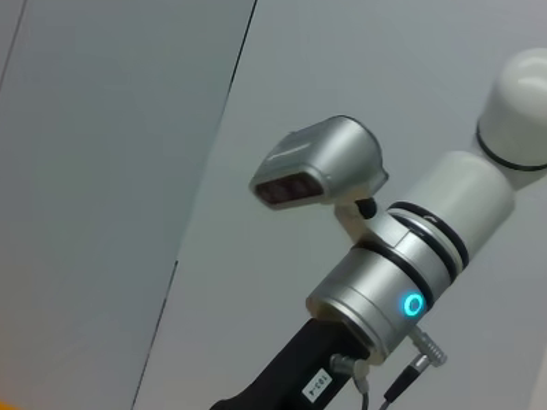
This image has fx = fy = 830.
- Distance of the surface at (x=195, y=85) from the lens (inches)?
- The surface at (x=195, y=85) sits about 34.8 inches away.
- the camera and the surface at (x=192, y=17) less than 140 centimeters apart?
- Yep.
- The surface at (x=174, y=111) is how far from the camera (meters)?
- The depth is 0.855 meters.
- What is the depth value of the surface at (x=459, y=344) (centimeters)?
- 89.4 centimeters or so.
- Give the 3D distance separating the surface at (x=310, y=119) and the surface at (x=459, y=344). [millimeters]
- Roughly 290 millimeters.
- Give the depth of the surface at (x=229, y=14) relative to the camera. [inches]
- About 36.2 inches.
